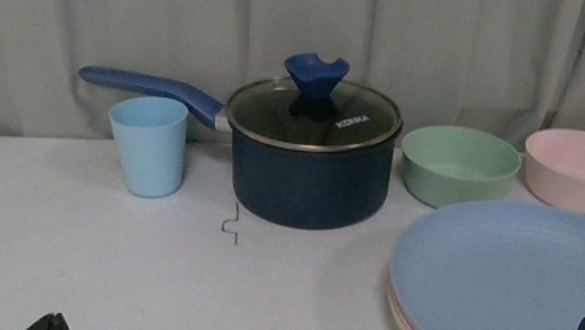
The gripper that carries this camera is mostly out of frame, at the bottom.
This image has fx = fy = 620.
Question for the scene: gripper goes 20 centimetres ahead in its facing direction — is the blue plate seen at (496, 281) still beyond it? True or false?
true

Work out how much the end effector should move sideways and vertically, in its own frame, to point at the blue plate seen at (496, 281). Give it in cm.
19.0 centimetres to the right, 24.7 centimetres down

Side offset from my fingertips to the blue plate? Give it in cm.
19.0 centimetres to the right

